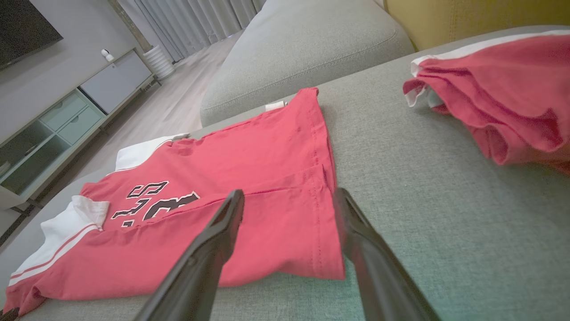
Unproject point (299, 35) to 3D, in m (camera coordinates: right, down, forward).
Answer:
(0.039, -0.374, 0.569)

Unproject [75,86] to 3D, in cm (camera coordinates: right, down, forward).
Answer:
(-185.0, -80.9, 185.0)

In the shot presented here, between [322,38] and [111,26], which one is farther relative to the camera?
[111,26]

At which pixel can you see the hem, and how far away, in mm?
[327, 214], 159 mm

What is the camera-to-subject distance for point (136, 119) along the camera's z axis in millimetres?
2192

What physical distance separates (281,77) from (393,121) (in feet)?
1.195

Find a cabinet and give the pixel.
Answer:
[66,116]

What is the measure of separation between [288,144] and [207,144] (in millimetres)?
139

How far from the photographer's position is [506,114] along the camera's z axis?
0.365 ft

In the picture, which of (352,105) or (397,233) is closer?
(397,233)

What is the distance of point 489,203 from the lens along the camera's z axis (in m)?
0.131

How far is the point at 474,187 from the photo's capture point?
14.1 cm

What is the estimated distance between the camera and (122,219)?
25.8 centimetres

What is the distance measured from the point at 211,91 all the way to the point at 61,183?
205.9cm

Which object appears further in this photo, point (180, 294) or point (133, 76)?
point (133, 76)

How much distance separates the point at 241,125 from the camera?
0.308 metres

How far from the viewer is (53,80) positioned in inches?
77.94

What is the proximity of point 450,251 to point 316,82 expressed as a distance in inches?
17.55

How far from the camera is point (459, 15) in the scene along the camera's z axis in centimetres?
34.6
